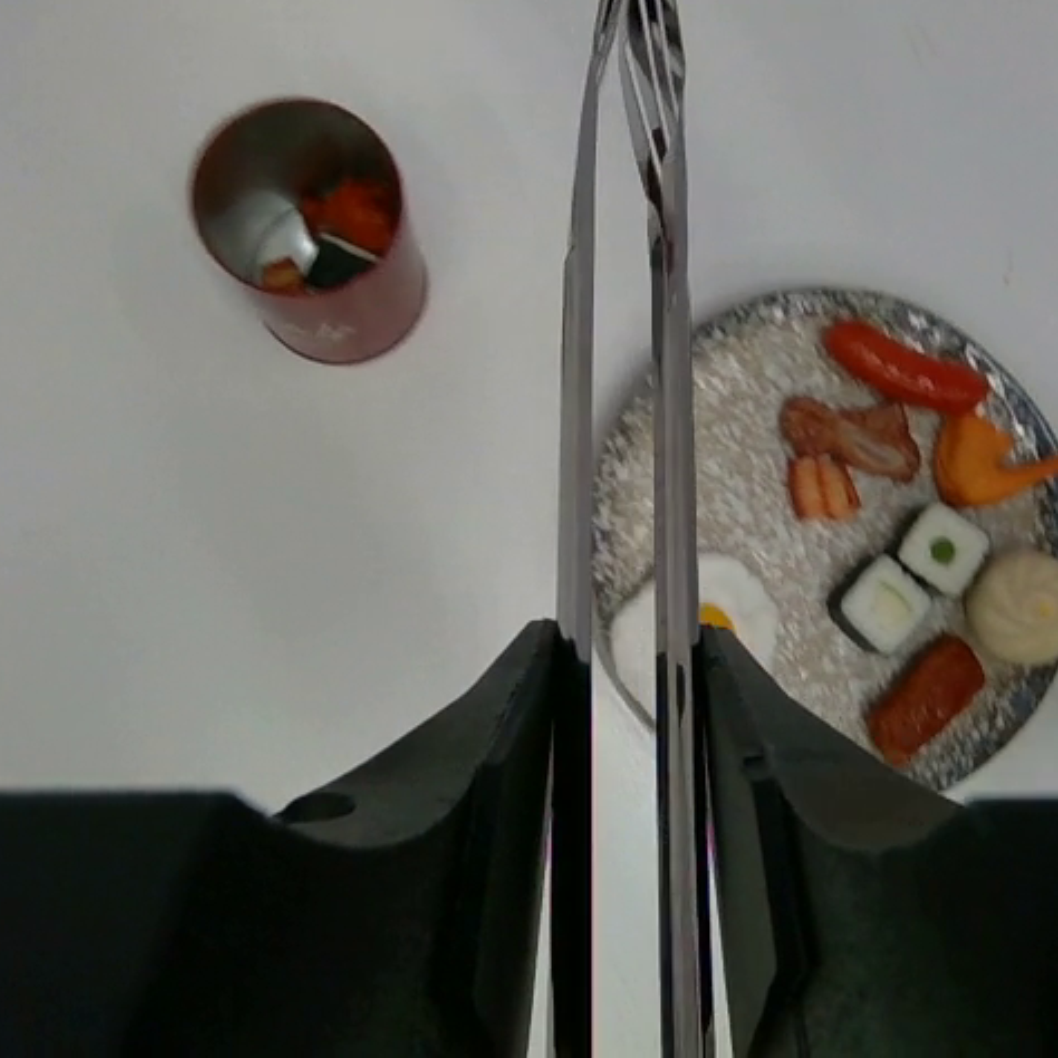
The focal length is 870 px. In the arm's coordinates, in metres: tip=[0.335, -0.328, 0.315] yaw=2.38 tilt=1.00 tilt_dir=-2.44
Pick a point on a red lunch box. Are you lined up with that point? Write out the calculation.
Red lunch box: pixel (306, 228)
Going straight down, the gripper lands at: (536, 640)
Offset right in the image ≈ -0.121 m
Offset up in the image ≈ 0.201 m
Image right, in the arm's axes = (cos(yaw), sin(yaw)) = (cos(2.38), sin(2.38)) = (-0.724, 0.690)
Image up, in the arm's axes = (-sin(yaw), cos(yaw)) = (-0.690, -0.724)
Move = offset right × image right + offset up × image up = -0.121 × (-0.724, 0.690) + 0.201 × (-0.690, -0.724) = (-0.051, -0.229) m
Target = tip + move = (0.335, -0.328) + (-0.051, -0.229) = (0.284, -0.557) m
Distance to move = √((-0.051)² + (-0.229)²) = 0.235 m
Lined up (within 0.02 m)? 0.235 ≥ 0.02, so no
